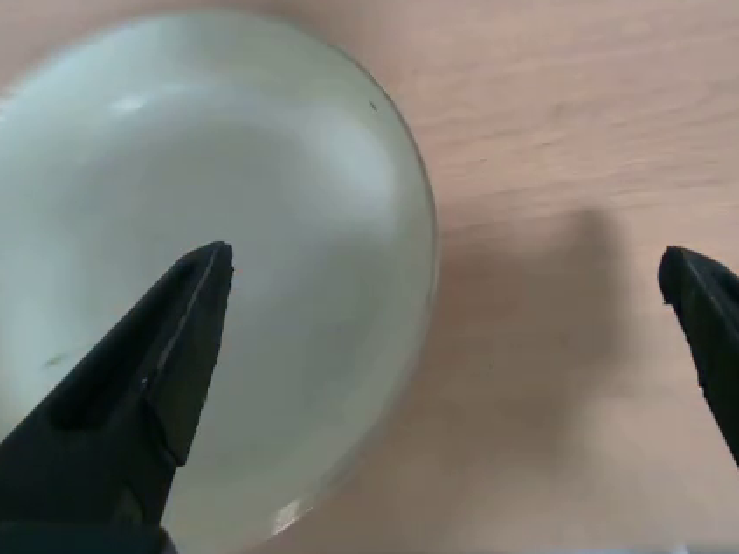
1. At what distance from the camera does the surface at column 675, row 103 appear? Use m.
0.142 metres
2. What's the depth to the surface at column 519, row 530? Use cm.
12.6 centimetres
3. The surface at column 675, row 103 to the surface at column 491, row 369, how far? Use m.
0.083 metres
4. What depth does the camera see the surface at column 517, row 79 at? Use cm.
15.2 centimetres
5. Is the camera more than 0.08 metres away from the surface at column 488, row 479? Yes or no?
yes
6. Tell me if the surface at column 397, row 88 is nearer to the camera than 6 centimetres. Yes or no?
no
